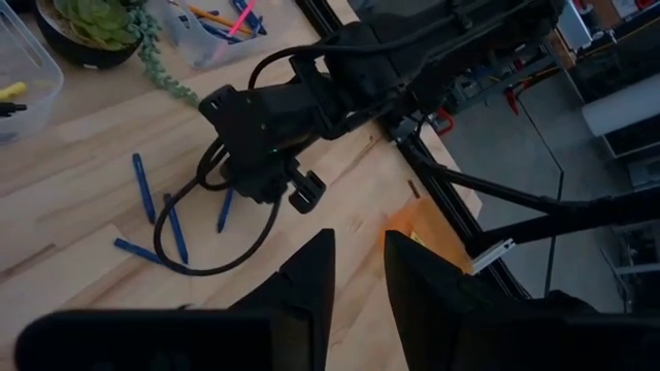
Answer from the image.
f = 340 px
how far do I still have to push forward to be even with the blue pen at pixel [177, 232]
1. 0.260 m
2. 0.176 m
1
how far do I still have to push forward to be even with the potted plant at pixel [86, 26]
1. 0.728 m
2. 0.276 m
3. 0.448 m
2
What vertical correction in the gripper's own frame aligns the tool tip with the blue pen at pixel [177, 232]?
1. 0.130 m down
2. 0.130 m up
1
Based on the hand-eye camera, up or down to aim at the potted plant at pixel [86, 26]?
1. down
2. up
2
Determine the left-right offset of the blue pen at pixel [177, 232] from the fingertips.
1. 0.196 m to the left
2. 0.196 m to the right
1
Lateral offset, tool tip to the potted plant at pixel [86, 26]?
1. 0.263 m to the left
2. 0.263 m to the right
1
